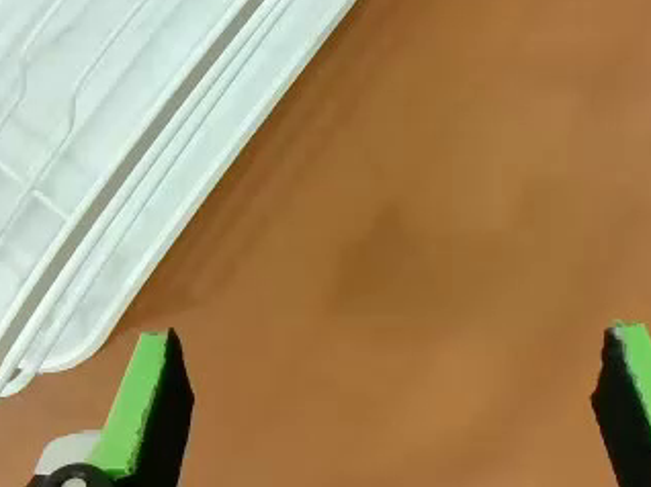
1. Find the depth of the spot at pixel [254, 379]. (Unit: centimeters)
About 30 centimeters.
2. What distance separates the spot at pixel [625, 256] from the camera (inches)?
About 12 inches from the camera.
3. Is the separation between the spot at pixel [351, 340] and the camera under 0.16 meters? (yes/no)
No.
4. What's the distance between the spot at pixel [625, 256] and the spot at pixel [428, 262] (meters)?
Best guess: 0.09 meters.
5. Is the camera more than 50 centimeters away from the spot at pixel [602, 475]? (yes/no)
No.
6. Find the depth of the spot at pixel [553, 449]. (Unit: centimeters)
It's about 30 centimeters away.
